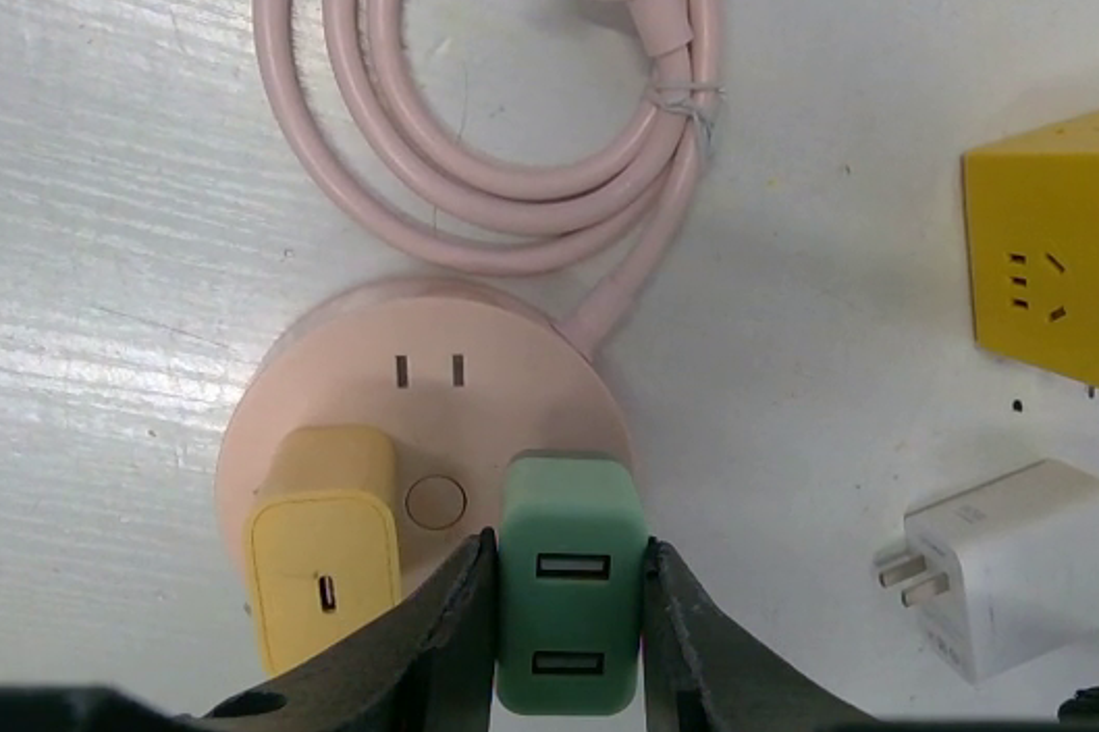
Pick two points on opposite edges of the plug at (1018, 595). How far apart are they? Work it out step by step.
Actual span ~ 5.6 cm
Edge pixels: (977, 490), (1042, 654)
Span in the image = sqrt((1042 - 977)**2 + (654 - 490)**2) = 176 px
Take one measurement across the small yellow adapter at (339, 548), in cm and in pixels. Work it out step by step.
Actual span ~ 2.7 cm
Edge pixels: (246, 554), (397, 545)
Span in the image = sqrt((397 - 246)**2 + (554 - 545)**2) = 151 px
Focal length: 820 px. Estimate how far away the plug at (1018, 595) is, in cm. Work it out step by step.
Distance from the camera = focal length * actual span / span in the image = 820 * 5.6 / 176 = 26.1 cm
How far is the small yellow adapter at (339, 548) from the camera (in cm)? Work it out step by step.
Distance from the camera = focal length * actual span / span in the image = 820 * 2.7 / 151 = 14.7 cm
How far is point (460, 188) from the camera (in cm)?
19.8
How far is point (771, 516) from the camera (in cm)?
25.4
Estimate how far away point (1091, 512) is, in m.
0.245
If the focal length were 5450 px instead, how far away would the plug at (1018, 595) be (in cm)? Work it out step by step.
Distance from the camera = focal length * actual span / span in the image = 5450 * 5.6 / 176 = 173.4 cm
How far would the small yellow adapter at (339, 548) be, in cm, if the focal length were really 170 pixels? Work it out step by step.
Distance from the camera = focal length * actual span / span in the image = 170 * 2.7 / 151 = 3.0 cm
